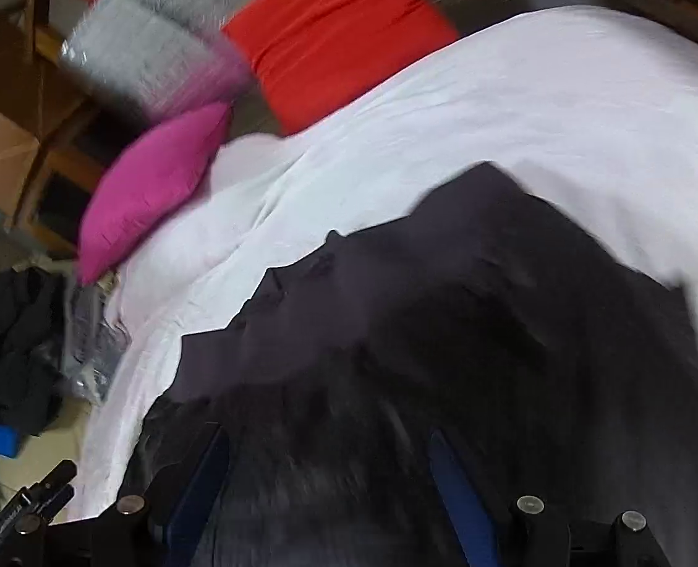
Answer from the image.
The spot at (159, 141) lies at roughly 65 centimeters from the camera.
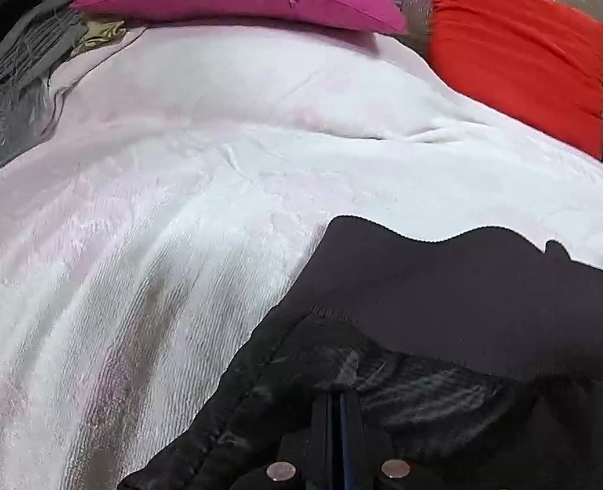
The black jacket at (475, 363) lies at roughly 14 centimeters from the camera.
